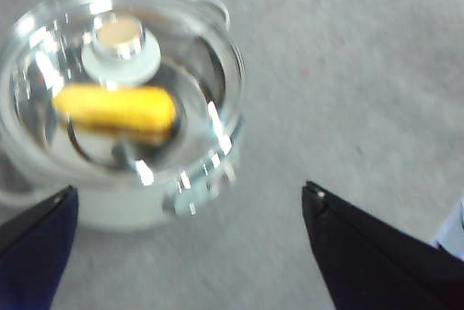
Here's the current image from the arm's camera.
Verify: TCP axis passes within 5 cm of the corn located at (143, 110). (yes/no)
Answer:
No
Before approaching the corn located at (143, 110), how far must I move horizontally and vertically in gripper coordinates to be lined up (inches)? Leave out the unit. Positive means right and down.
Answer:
[-2.0, 3.3]
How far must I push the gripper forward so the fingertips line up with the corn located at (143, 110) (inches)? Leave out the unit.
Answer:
12.2
